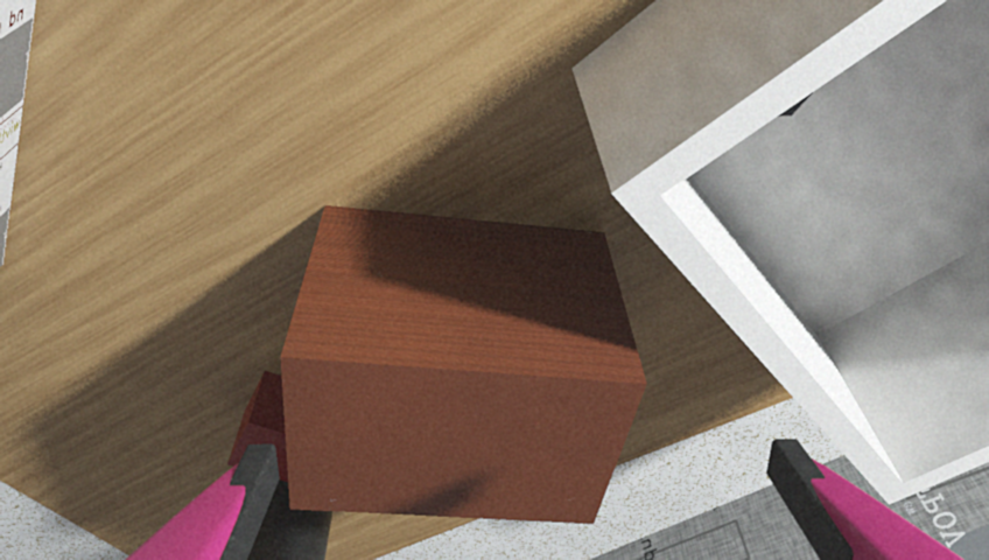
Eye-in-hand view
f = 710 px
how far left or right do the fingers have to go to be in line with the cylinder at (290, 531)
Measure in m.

Maybe 0.074m left.

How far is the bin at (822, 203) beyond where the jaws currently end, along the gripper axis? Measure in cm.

About 8.8cm.

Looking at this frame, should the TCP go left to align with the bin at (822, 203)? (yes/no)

No

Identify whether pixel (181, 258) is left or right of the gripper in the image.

That's left.

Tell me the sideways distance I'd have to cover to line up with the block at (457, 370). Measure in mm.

13mm left, roughly.

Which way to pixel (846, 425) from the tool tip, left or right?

From what I can see, right.

